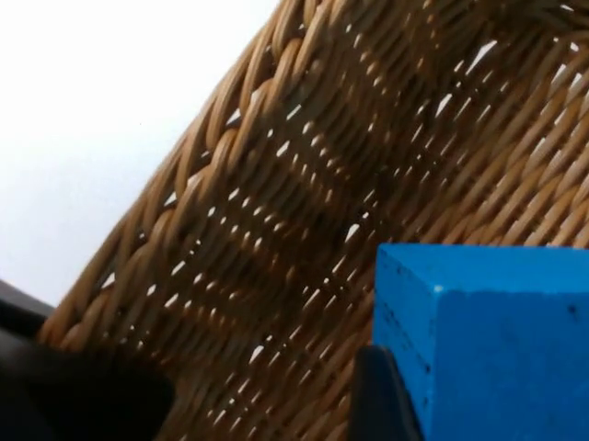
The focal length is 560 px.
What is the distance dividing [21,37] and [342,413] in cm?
22.9

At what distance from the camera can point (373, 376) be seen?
0.099 metres

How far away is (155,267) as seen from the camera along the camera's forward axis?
12.9 cm

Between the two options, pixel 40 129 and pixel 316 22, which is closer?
pixel 316 22

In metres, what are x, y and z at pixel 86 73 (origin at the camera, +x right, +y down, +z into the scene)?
(-0.097, -0.077, 0.266)

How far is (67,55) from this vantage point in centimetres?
26.8

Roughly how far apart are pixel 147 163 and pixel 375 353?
179 mm

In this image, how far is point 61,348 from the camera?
11.9 cm

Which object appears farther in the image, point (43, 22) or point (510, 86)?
point (43, 22)

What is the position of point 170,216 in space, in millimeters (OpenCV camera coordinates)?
(-29, -5, 131)

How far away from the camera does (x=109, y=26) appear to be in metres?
0.267

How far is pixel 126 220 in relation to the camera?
12.8cm

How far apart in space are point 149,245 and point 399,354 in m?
0.060

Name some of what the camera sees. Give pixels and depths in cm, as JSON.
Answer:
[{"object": "blue cube", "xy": [497, 341], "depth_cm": 9.1}]

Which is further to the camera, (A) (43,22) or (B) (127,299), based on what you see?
(A) (43,22)

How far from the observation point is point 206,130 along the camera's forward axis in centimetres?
13.5

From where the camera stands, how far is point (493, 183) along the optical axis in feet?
0.641

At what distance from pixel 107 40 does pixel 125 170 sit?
0.207 ft
